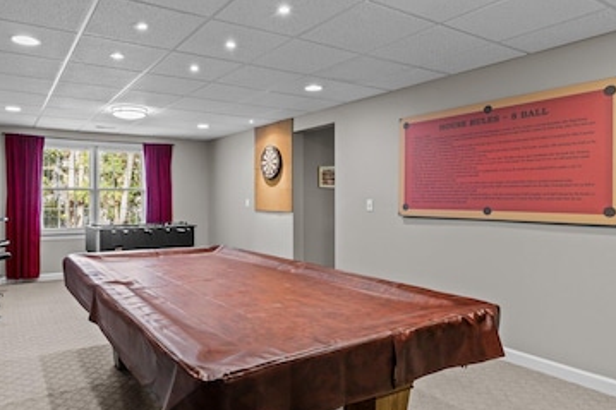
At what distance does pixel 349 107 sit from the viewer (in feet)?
16.6

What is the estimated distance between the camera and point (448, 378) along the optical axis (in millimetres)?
3312

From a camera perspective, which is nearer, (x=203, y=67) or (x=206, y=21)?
(x=206, y=21)

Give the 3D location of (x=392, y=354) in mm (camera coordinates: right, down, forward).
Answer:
(274, 518, 1617)

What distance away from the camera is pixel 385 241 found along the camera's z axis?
459cm

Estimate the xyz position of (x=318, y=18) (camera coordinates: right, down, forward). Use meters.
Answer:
(0.04, -1.11, 2.63)

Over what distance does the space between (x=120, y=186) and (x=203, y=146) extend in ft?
5.45

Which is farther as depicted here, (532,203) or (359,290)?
(532,203)

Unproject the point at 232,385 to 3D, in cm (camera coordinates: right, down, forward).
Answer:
(-22, 49, 120)

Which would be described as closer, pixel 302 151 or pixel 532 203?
pixel 532 203

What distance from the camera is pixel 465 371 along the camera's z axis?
343 cm

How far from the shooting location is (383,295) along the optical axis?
2.35 m

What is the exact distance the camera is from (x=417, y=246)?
4.30m

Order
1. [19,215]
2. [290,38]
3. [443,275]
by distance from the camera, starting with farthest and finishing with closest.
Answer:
[19,215] → [443,275] → [290,38]

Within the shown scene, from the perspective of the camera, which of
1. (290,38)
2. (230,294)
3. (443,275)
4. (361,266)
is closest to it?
(230,294)

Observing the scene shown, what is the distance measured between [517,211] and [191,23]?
271 centimetres

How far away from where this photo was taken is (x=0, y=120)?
5.46 metres

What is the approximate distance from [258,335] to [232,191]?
19.1ft

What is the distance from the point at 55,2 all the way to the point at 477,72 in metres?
3.19

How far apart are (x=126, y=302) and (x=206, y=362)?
822mm

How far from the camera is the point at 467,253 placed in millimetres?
3933

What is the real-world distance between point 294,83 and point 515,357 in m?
2.86

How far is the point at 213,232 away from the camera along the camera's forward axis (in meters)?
7.89
